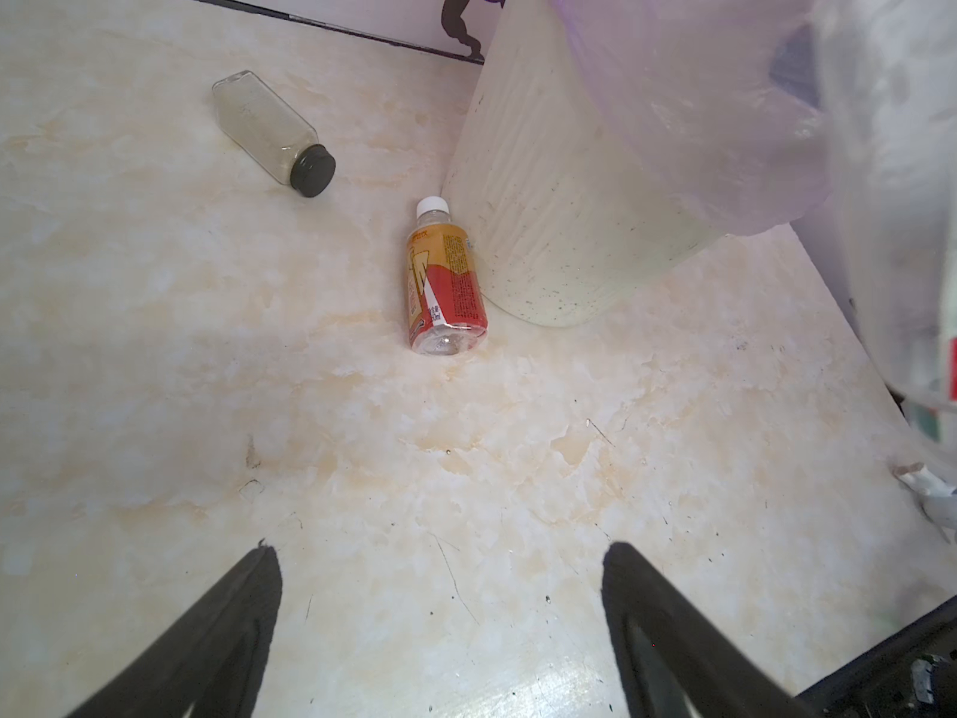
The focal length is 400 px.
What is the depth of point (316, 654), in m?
0.241
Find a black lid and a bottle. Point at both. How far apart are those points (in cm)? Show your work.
Black lid: pixel (313, 168), depth ≈ 34.1 cm
Bottle: pixel (258, 118), depth ≈ 33.6 cm
Offset in the image plane ≈ 5.9 cm
Depth offset = 34.1 - 33.6 = 0.5 cm
Distance = sqrt(offset in the image plane^2 + depth offset^2) = sqrt(5.9^2 + 0.5^2) = 5.9 cm
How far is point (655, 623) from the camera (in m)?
0.072
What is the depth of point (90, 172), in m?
0.309
